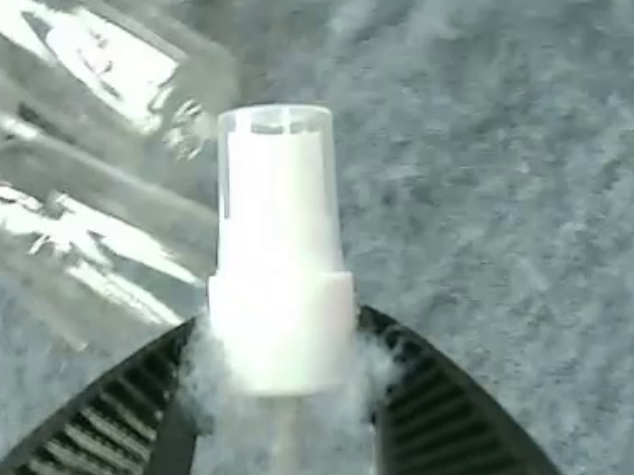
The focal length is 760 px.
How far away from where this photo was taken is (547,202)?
0.639 feet

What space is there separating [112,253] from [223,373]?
11.3cm

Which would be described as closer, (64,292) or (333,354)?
(333,354)

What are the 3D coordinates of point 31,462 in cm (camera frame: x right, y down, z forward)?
(-3.5, 2.8, 9.3)

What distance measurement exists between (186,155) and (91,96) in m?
0.035

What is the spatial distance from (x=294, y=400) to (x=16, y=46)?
164mm

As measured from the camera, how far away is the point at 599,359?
192mm

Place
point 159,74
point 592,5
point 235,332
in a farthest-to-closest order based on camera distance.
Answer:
point 159,74 > point 592,5 > point 235,332

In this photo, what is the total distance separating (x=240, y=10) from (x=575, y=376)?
0.130 meters

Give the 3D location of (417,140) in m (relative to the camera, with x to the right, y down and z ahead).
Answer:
(0.026, -0.025, 0.201)

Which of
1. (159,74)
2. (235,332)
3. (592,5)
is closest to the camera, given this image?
(235,332)

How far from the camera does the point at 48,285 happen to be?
0.720ft

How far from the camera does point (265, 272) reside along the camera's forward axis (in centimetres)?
11.0

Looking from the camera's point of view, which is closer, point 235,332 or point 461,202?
point 235,332

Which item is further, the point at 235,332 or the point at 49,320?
the point at 49,320

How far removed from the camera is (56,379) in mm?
218

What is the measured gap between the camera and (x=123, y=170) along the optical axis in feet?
0.709

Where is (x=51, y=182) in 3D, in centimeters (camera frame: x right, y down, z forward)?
(-7.9, -1.6, 22.0)

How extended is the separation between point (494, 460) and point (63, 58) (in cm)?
17.8

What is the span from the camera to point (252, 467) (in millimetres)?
205

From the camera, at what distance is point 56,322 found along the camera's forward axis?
0.218m

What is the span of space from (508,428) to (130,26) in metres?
0.165

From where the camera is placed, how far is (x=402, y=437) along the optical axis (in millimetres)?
101
